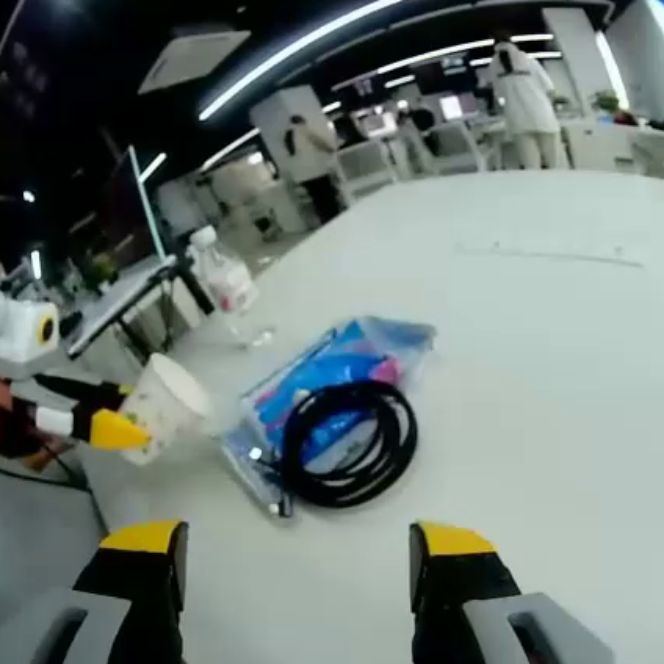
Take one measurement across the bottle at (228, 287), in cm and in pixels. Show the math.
True size ≈ 5.6 cm
Opposite edges: (213, 295), (251, 276)
Size in pixels = √((251 - 213)² + (295 - 276)²) = 42 px
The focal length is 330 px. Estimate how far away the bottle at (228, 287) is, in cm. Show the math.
Distance = focal length × true size / size in pixels = 330 × 5.6 / 42 = 44.0 cm
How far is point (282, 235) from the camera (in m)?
4.180
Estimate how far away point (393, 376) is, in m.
0.269
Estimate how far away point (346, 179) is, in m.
2.554
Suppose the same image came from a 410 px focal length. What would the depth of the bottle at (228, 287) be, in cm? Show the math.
Distance = focal length × true size / size in pixels = 410 × 5.6 / 42 = 54.7 cm
